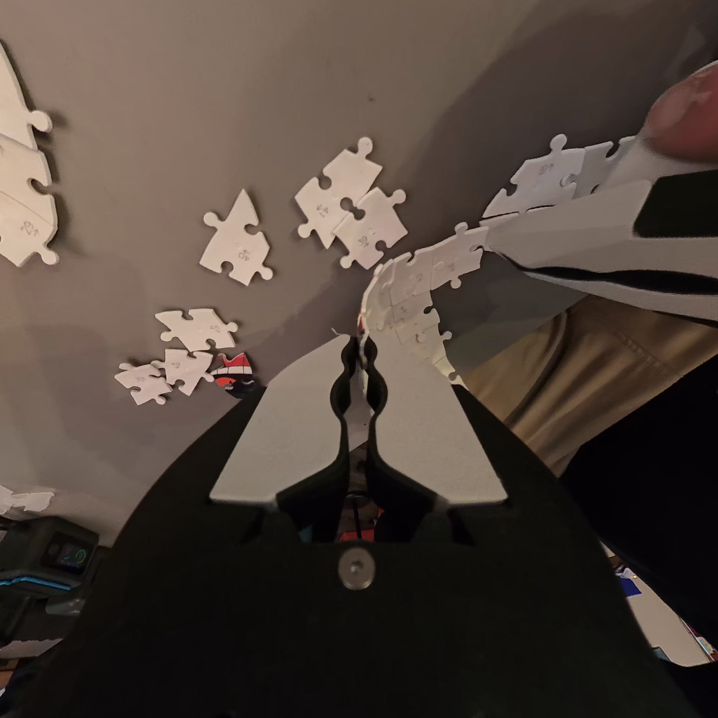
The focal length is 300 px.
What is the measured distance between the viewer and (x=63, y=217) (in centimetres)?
12.2

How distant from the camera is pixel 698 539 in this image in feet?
0.723

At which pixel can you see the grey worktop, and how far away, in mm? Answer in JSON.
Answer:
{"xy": [194, 97], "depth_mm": 104}

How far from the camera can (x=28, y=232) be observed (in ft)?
0.391

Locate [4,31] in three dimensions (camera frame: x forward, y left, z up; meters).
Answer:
(0.088, 0.104, 0.096)

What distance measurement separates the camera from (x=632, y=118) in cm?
12.6

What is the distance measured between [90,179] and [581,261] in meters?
0.181

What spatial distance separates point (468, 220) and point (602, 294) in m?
0.066

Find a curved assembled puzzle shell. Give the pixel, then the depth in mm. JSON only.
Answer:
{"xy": [411, 287], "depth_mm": 162}

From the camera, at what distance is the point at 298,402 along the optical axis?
0.287 ft

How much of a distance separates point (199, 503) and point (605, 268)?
0.132m

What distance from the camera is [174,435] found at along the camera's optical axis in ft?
0.750

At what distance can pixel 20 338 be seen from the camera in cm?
15.6

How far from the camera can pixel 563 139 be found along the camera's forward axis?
0.415 ft

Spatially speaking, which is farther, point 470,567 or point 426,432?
point 426,432

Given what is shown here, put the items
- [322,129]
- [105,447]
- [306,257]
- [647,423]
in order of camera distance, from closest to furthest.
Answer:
[322,129]
[306,257]
[105,447]
[647,423]

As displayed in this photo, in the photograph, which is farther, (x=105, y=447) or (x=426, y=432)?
(x=105, y=447)

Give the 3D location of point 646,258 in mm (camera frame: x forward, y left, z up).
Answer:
(84, -80, 28)

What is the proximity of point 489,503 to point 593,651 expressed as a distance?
0.024 m
